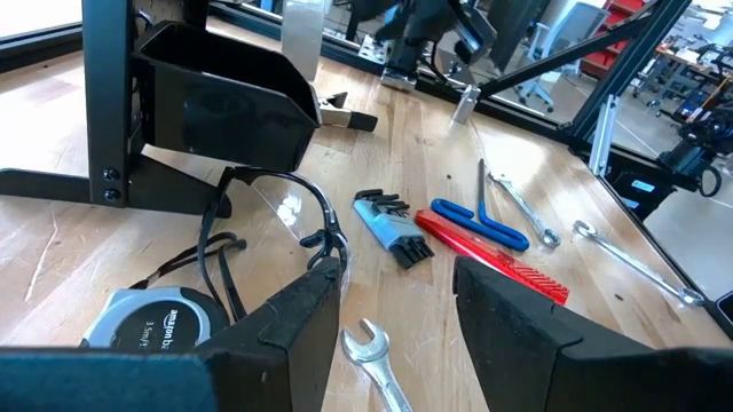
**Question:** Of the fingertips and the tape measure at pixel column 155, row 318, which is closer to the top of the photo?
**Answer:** the fingertips

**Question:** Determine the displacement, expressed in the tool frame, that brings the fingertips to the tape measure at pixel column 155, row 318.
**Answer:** 10.5 cm to the left, 4.6 cm down, 4.1 cm forward

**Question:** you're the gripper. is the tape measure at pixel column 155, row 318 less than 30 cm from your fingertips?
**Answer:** yep

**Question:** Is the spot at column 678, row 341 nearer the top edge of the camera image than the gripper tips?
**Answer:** nope

